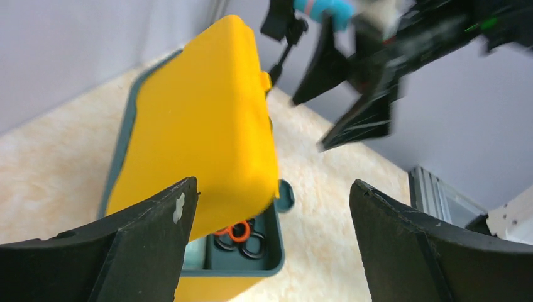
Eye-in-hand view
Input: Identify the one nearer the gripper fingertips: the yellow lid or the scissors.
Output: yellow lid
